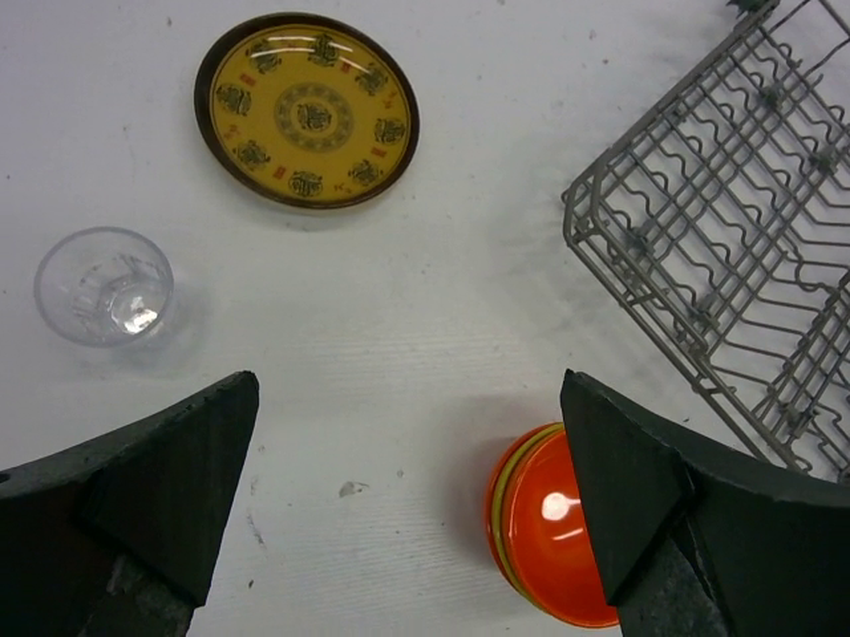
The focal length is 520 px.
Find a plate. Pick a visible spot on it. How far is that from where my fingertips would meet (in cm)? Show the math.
Where the fingertips would meet: at (404, 408), depth ≈ 14.8 cm
Plate: at (308, 113), depth ≈ 36.6 cm
Ahead = object depth - fingertip depth = 36.6 - 14.8 = 21.8 cm
Right of the fingertips ≈ -8.0 cm
Down from the fingertips ≈ -17.3 cm
Straight-line distance = sqrt(ahead^2 + right^2 + down^2) = sqrt(21.8^2 + (-8.0)^2 + (-17.3)^2) = 29.0 cm
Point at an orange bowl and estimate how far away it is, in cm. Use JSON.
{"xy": [547, 543], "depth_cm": 31.3}
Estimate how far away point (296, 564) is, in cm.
32.4
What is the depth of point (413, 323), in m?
0.373
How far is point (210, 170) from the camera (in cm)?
35.6
